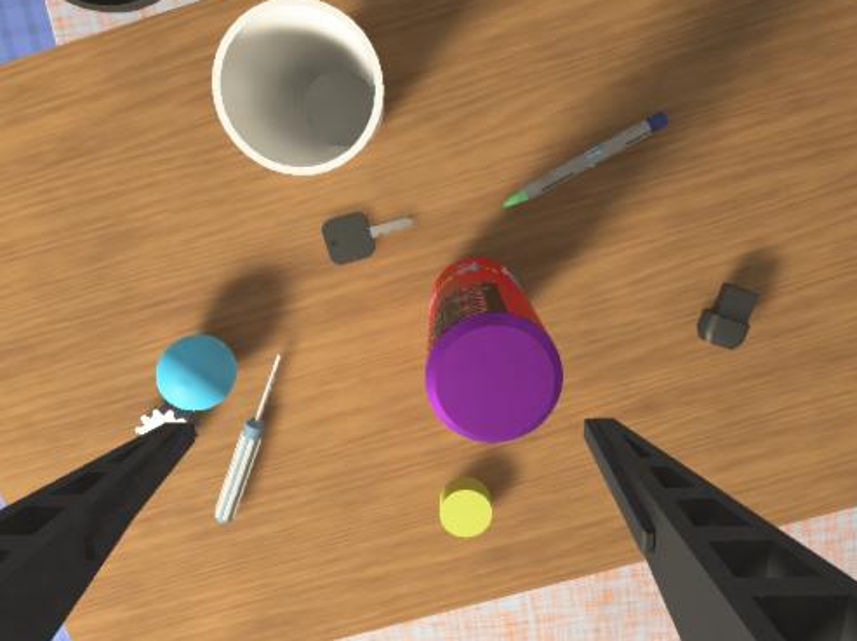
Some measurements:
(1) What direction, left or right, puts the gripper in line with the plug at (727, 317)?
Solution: right
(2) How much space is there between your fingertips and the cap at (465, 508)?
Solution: approximately 10.4 in
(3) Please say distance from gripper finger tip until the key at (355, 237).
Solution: approximately 9.0 in
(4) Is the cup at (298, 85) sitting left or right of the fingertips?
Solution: left
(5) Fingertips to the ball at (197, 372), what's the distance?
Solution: approximately 9.1 in
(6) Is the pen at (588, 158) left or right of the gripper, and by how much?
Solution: 3.7 in to the right
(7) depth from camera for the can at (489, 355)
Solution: approximately 8.8 in
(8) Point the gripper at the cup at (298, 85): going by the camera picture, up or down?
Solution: up
